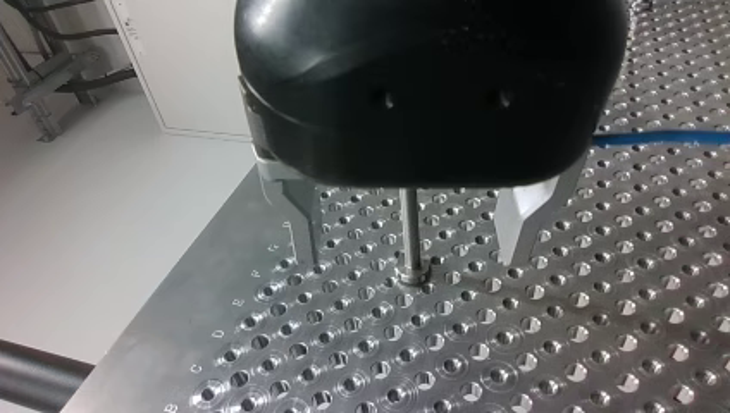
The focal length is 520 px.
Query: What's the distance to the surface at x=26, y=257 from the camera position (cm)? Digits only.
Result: 138.5
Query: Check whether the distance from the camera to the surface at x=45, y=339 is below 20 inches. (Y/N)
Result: N
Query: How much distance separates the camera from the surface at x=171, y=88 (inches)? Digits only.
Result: 63.7
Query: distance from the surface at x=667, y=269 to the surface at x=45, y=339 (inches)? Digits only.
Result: 50.7
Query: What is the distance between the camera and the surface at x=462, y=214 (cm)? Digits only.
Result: 30.3
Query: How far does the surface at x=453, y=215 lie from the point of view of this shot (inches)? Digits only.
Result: 11.9
